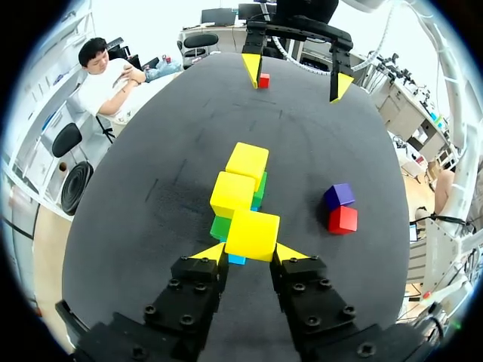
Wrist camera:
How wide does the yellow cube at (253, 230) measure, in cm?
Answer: The yellow cube at (253, 230): about 3.0 cm.
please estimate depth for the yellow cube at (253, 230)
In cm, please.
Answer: Roughly 9.9 cm.
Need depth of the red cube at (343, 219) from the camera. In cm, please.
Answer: It's about 17.6 cm away.
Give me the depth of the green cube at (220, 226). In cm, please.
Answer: I'd say 13.8 cm.
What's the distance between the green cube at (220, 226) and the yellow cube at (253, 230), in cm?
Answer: Roughly 4.9 cm.
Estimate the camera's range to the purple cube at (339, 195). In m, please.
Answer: It's about 0.190 m away.
